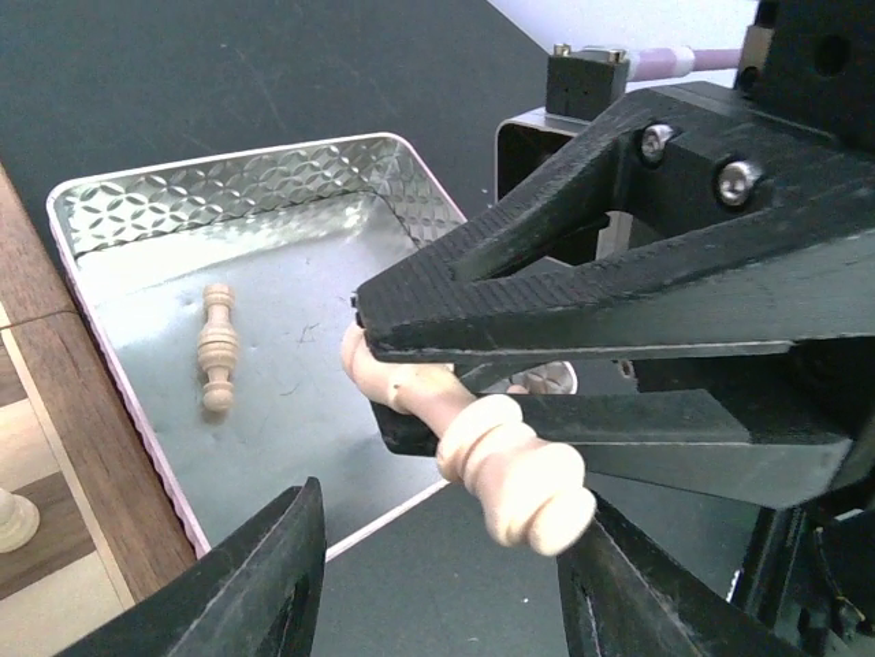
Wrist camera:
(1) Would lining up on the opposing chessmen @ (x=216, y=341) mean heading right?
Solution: No.
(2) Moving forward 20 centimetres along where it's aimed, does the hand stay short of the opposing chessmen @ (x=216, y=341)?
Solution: No.
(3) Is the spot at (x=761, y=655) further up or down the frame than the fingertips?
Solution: Down.
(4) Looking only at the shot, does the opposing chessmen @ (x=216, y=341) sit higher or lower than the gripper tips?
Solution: Higher.
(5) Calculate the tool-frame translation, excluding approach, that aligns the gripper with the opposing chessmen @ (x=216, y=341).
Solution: Left: 9.7 centimetres and down: 3.0 centimetres.
